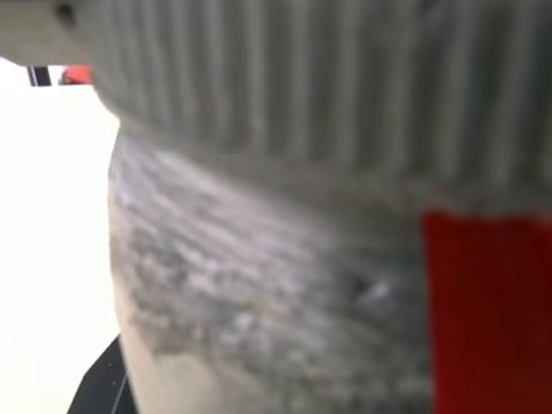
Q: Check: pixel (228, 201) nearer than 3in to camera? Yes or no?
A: yes
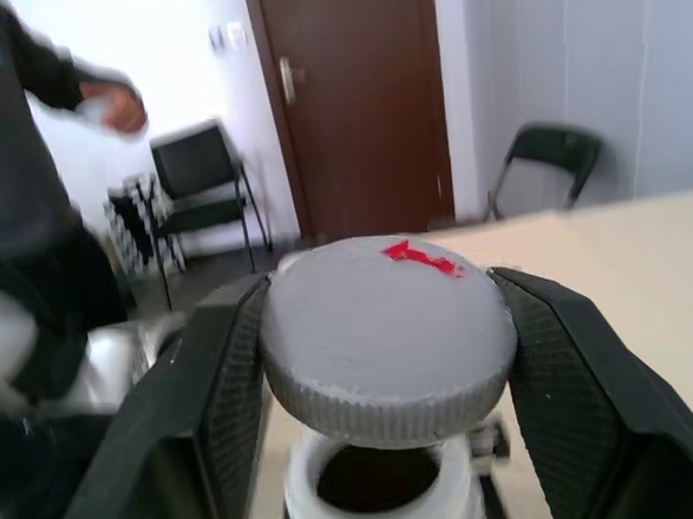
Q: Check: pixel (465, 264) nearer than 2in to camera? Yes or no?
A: no
